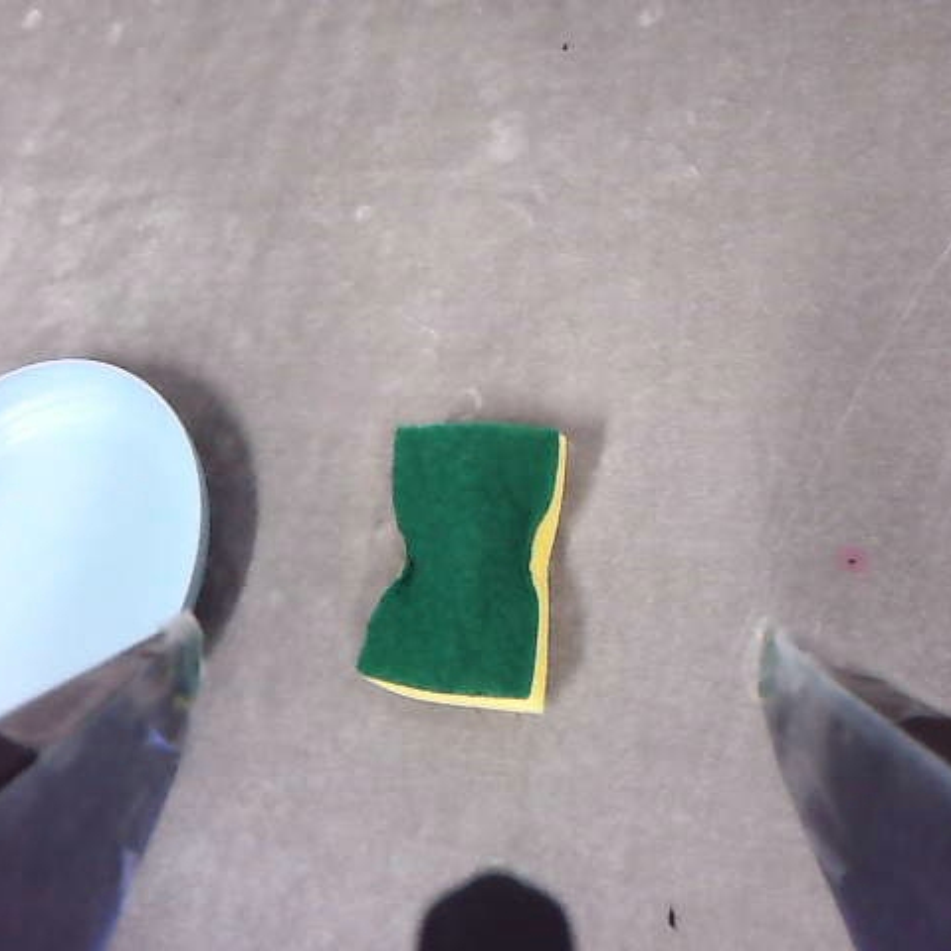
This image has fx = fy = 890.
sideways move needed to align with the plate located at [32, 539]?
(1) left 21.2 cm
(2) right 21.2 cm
1
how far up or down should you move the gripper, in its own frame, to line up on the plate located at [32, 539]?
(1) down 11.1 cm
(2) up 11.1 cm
1
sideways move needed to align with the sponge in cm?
left 0.8 cm
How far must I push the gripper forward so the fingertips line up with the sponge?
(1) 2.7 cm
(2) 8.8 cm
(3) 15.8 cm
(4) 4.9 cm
3
